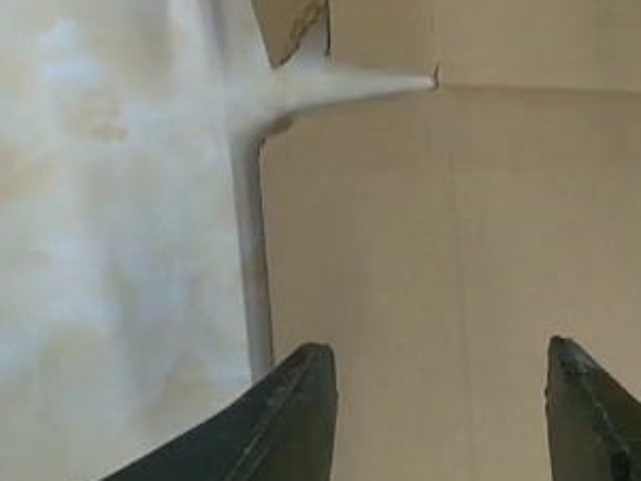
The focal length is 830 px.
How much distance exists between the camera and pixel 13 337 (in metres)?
0.182

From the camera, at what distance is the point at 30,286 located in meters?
0.184

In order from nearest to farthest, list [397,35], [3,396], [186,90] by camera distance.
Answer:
[3,396], [186,90], [397,35]

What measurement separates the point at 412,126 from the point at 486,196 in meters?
0.031

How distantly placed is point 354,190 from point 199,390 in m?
0.063

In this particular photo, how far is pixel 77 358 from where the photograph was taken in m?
0.187

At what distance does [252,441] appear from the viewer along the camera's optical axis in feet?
0.324

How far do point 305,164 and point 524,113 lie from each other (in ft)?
0.243

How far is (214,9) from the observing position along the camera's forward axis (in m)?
0.204

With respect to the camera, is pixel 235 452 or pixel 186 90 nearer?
pixel 235 452

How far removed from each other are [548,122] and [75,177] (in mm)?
137

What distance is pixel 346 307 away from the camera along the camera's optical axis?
21.5cm

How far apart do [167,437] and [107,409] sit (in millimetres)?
15

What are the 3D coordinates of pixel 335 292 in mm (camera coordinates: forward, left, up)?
(214, -4, -13)

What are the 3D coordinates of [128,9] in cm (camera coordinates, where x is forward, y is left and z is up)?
(19.6, 4.3, 5.2)

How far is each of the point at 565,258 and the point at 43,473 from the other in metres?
0.154

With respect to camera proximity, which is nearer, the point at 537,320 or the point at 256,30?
the point at 256,30

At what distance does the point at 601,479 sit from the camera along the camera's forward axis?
9.3cm

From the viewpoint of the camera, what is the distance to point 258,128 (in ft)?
0.681

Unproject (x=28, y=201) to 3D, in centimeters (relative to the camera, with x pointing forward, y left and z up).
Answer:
(18.5, 6.1, 0.8)

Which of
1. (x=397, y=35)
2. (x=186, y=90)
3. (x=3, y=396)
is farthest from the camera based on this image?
(x=397, y=35)

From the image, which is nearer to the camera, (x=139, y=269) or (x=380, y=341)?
(x=139, y=269)

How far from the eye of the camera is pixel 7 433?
180 mm
